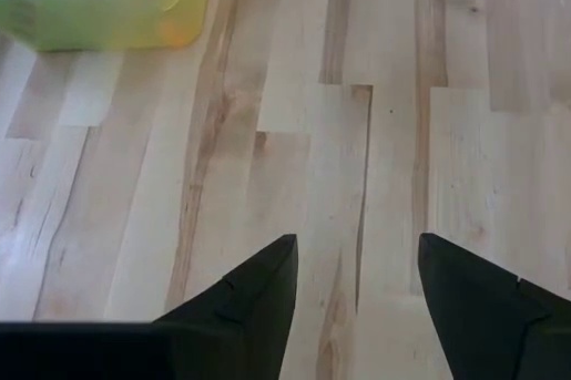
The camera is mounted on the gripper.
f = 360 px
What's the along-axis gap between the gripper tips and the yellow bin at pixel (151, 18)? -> 204 mm.
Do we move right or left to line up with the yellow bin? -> Left.
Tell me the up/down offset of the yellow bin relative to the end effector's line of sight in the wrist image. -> Up by 82 mm.
